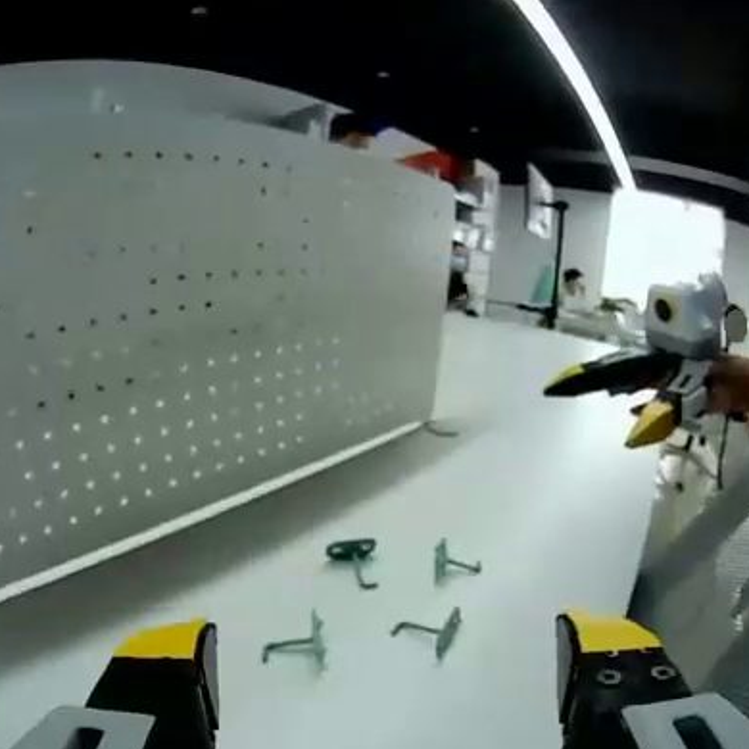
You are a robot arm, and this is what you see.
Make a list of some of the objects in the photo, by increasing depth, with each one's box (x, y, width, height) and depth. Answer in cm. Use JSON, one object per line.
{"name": "green metal hook", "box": [261, 609, 65, 61], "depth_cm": 24.6}
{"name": "green metal hook", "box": [434, 538, 48, 48], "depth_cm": 33.7}
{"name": "green metal hook", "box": [325, 538, 53, 52], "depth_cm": 34.0}

